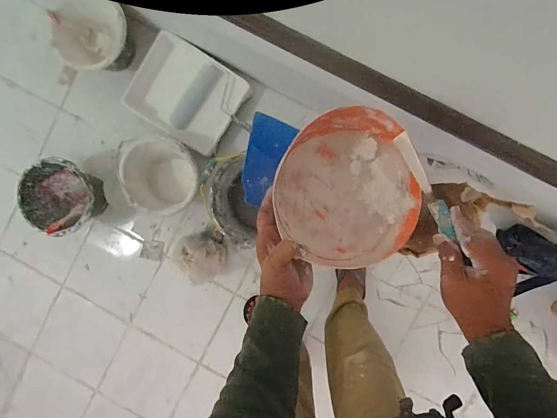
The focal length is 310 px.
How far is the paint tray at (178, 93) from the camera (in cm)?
100.0
